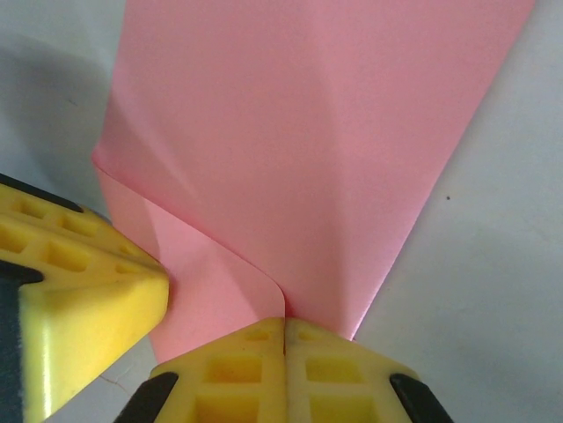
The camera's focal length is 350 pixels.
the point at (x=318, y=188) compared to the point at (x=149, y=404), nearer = point at (x=149, y=404)
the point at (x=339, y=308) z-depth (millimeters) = 88
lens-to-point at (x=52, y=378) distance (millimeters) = 74
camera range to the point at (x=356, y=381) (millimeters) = 69
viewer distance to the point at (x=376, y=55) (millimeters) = 74
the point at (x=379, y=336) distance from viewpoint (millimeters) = 84
